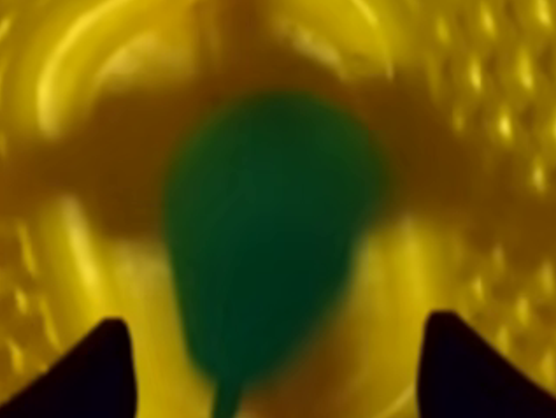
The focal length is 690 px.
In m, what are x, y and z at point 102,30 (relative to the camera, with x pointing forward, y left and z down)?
(0.207, 0.056, -0.056)

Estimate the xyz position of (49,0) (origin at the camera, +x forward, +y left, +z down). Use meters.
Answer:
(0.187, 0.068, -0.061)

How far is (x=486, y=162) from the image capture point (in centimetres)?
19.7

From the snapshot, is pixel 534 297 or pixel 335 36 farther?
pixel 335 36

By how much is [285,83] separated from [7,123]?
0.089 metres

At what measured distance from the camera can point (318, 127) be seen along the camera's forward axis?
0.726 ft

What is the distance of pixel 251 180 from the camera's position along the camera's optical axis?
0.723ft

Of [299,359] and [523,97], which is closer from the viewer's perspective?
[523,97]

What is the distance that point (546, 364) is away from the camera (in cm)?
18.5

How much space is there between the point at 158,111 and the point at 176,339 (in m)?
0.079

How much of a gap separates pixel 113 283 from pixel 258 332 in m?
0.052

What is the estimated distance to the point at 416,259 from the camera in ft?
0.768

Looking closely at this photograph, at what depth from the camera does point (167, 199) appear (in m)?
0.223

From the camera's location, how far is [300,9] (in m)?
0.214

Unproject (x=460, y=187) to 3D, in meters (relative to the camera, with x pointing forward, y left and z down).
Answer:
(0.214, -0.058, -0.007)

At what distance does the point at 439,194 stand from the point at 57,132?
12.6 cm

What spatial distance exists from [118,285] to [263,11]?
0.337 feet

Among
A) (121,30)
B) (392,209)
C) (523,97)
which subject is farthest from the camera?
(392,209)

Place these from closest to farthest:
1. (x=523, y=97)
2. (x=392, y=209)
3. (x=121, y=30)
(x=523, y=97) < (x=121, y=30) < (x=392, y=209)

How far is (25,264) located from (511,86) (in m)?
0.149

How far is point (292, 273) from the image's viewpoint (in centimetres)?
22.7

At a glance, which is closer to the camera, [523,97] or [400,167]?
[523,97]

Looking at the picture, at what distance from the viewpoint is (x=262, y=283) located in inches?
8.91
